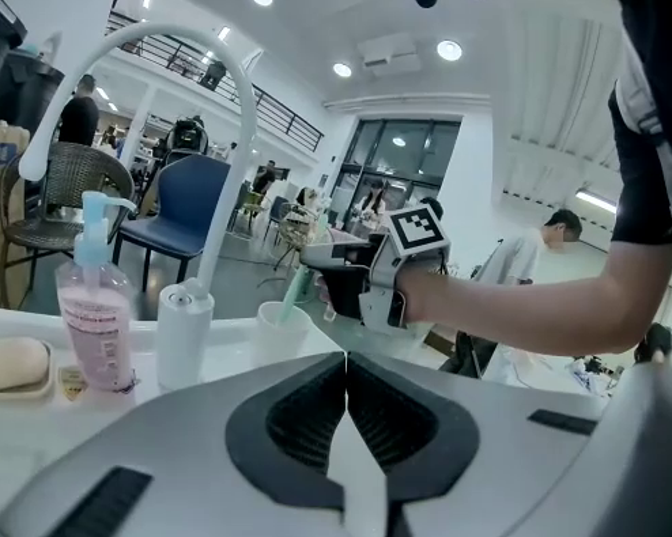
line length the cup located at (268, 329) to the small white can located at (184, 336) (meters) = 0.11
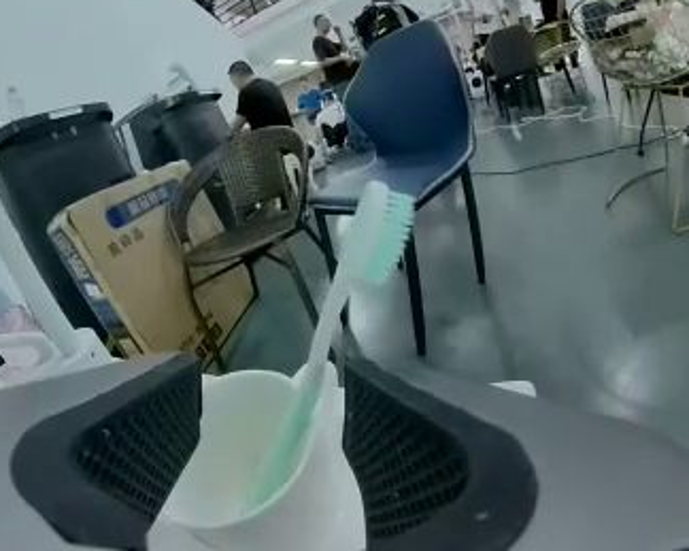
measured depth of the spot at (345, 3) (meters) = 4.37
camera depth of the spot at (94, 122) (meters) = 0.88
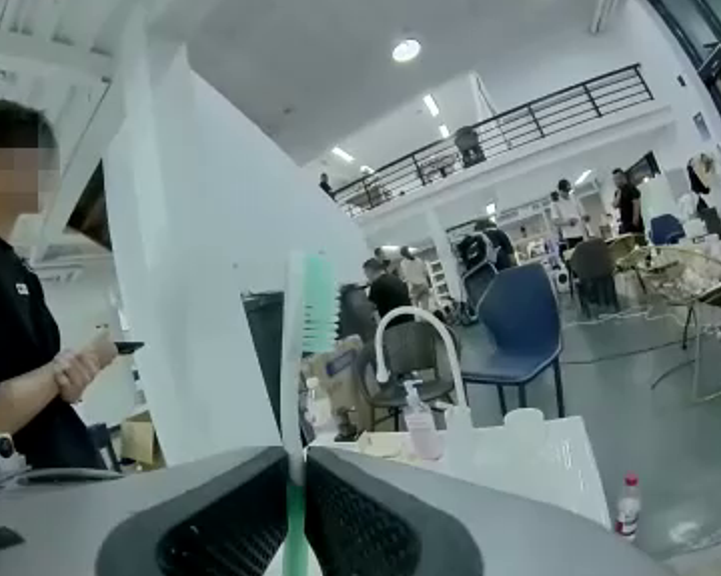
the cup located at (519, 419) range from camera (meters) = 0.59
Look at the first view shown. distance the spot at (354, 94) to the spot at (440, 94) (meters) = 2.69
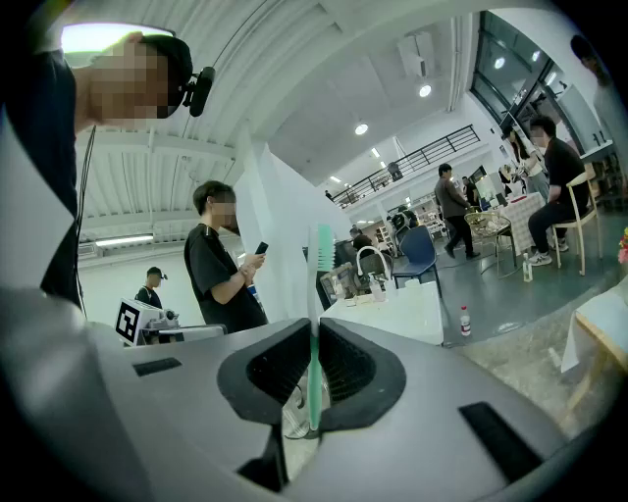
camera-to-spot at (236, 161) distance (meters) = 1.61
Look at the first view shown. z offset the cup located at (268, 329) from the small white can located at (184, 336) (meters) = 0.10
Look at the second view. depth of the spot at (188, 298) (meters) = 1.03
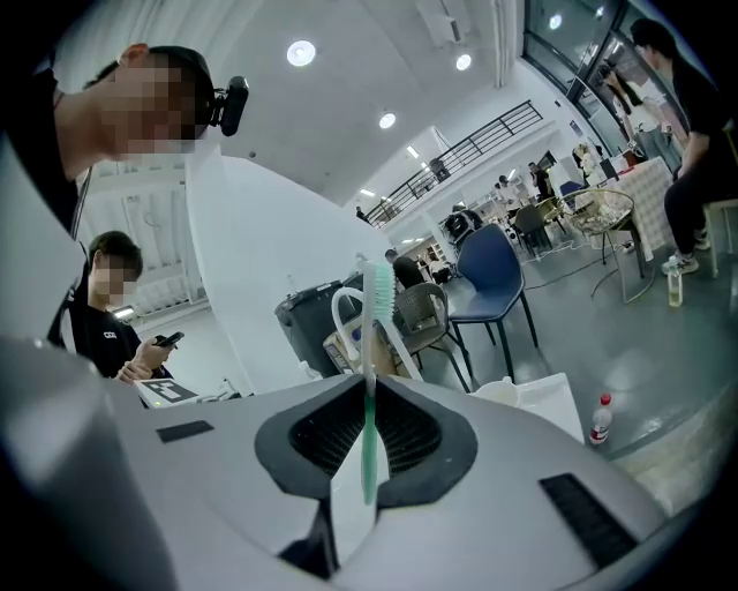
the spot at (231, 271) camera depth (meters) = 0.72
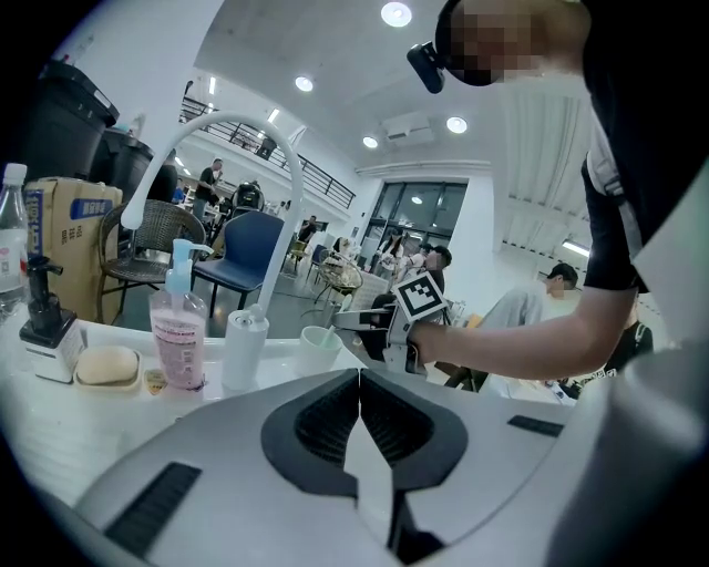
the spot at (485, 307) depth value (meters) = 3.33
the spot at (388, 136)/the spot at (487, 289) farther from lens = spot at (388, 136)
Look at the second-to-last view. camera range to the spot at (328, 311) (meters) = 1.27
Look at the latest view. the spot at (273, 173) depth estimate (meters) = 4.61
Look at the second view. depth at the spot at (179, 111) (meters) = 1.38
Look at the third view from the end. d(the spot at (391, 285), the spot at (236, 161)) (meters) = 2.12
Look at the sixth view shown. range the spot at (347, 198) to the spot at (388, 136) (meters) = 2.93
